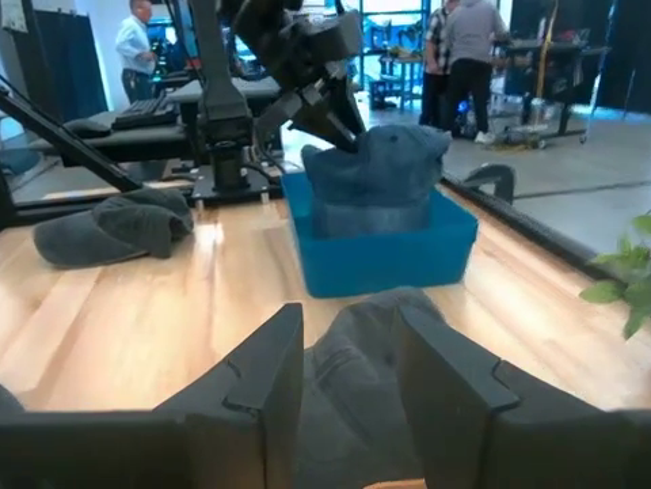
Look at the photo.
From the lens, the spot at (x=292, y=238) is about fifty-nine centimetres away.
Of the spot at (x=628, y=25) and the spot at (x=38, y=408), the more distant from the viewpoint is the spot at (x=628, y=25).
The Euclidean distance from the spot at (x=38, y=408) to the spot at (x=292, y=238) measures thirty-four centimetres.
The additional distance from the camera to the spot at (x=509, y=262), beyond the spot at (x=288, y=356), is forty-three centimetres.
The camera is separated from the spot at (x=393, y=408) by twenty-six centimetres.
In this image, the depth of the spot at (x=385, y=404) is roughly twenty-six centimetres.
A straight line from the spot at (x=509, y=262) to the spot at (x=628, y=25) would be four hundred forty-six centimetres long.
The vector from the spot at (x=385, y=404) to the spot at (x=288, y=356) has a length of twenty centimetres.
